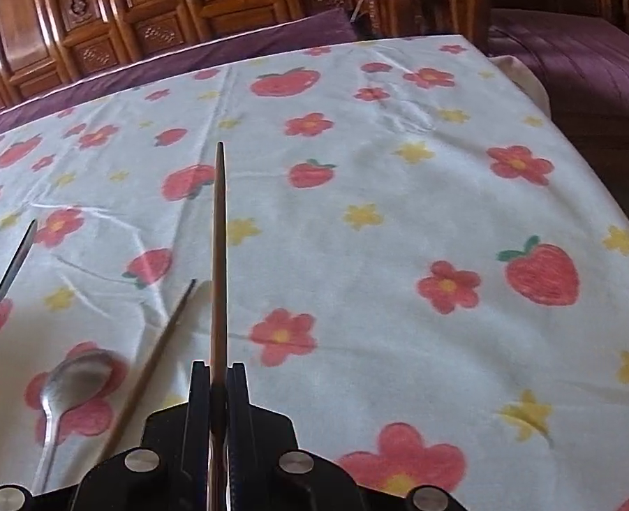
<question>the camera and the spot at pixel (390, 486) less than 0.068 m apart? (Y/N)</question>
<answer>N</answer>
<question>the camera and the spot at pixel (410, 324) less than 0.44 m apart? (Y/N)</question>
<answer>Y</answer>
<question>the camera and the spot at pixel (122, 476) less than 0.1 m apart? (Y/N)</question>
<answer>Y</answer>
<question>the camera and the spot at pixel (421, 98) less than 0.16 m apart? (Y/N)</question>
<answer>N</answer>
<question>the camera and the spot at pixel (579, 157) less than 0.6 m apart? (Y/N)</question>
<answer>Y</answer>
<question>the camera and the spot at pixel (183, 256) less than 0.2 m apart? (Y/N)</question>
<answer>N</answer>
